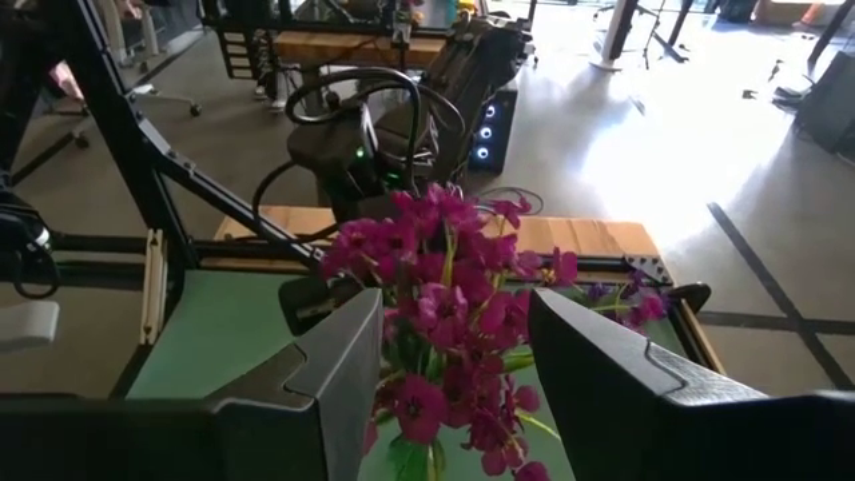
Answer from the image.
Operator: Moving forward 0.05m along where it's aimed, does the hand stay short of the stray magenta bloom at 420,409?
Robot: yes
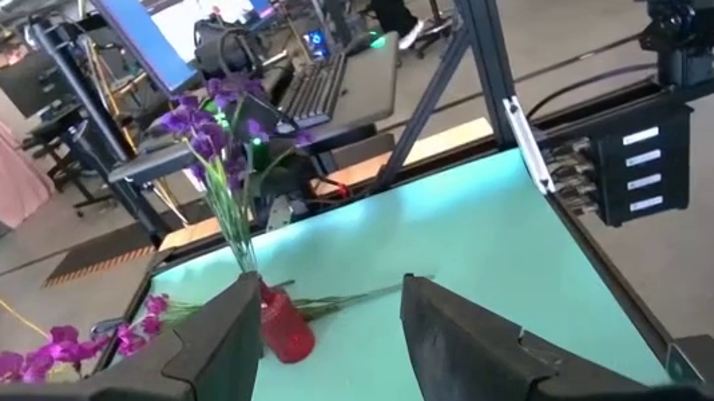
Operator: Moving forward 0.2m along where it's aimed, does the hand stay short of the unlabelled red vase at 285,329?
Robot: yes
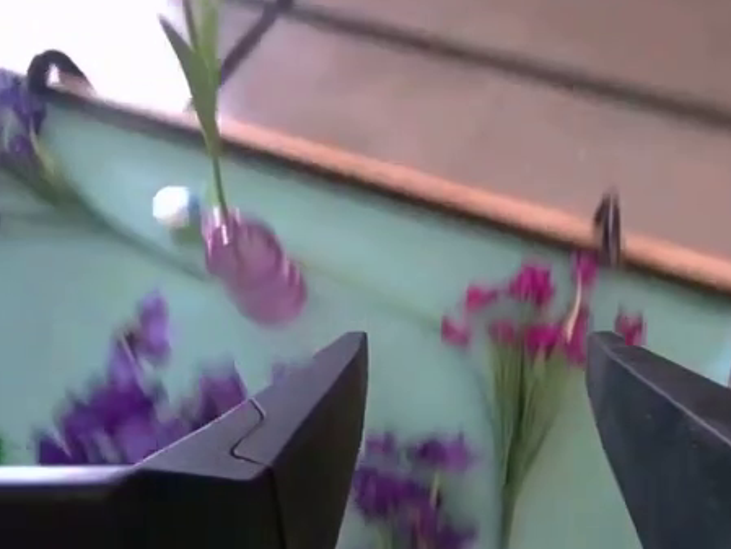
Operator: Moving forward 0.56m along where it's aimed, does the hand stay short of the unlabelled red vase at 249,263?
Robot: no
